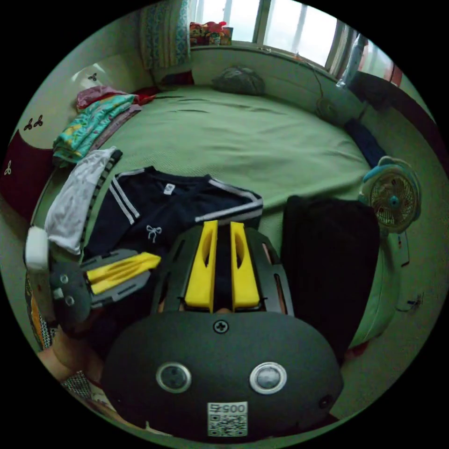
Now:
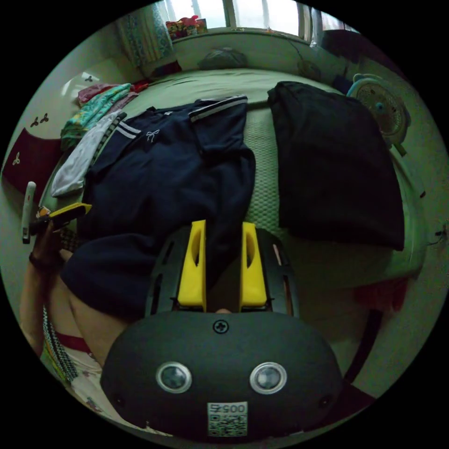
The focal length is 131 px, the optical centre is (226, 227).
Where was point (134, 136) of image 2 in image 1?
[132, 219]
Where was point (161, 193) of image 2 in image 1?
hidden
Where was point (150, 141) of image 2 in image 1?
[152, 240]
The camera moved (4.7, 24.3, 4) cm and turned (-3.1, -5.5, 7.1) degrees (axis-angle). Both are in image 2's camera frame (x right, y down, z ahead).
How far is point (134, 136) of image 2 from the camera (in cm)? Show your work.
In image 1: (132, 219)
Lens distortion: too large to triangulate
Depth by eye ≈ 25.5 cm
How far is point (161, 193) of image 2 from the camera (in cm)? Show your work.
In image 1: hidden, so can't triangulate
Depth by eye ≈ 19.3 cm
